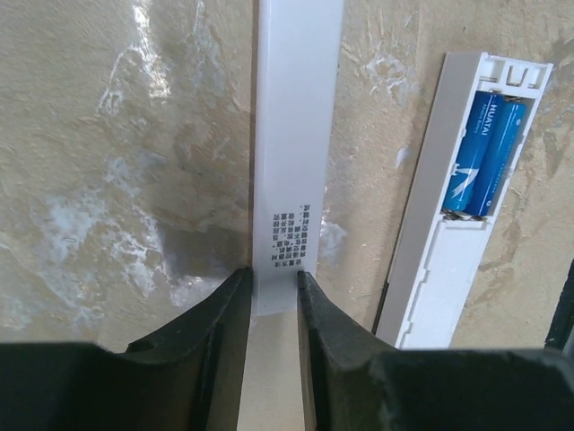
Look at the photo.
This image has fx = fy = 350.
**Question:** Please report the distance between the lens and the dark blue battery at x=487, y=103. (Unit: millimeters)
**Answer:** 117 mm.

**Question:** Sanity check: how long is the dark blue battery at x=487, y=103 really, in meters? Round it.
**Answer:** 0.04 m.

